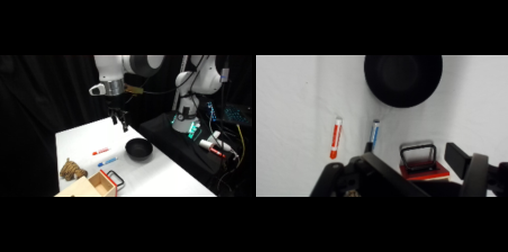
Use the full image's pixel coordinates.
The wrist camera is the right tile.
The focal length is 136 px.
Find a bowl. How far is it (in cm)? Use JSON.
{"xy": [403, 79], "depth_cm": 35.8}
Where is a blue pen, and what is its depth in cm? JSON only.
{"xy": [374, 135], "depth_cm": 38.1}
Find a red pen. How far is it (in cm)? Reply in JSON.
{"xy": [336, 137], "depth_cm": 38.5}
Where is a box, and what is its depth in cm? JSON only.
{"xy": [422, 166], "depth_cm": 38.7}
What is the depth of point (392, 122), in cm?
39.0
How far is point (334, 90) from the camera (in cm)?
36.6
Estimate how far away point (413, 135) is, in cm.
40.1
